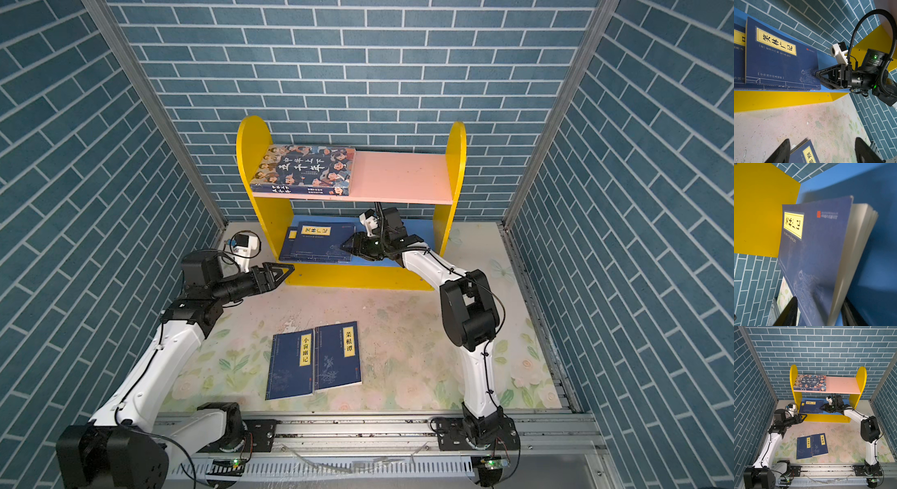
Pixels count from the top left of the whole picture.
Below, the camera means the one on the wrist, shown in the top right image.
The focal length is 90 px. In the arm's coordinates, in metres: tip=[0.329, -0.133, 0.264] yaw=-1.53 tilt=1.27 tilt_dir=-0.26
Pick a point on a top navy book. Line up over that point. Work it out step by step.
Top navy book: at (780, 60)
Where the gripper would land: (754, 159)
Offset right in the picture ≈ -0.054 m (measured parallel to the ground, though from here the point appears right of the landing spot)
Offset up in the picture ≈ 0.169 m
Picture right, in the arm's axes = (cos(yaw), sin(yaw)) = (cos(-1.53), sin(-1.53)) = (0.041, -0.999)
Picture up, in the arm's axes = (-sin(yaw), cos(yaw)) = (0.999, 0.041)
Move = offset right × picture right + offset up × picture up = -0.054 × (0.041, -0.999) + 0.169 × (0.999, 0.041) = (0.167, 0.061) m
New position = tip + move = (0.329, -0.133) + (0.167, 0.061) = (0.496, -0.072) m
Distance to move = √(0.167² + 0.061²) = 0.178 m
Lined up before moving (within 0.02 m)? 0.178 ≥ 0.02, so no
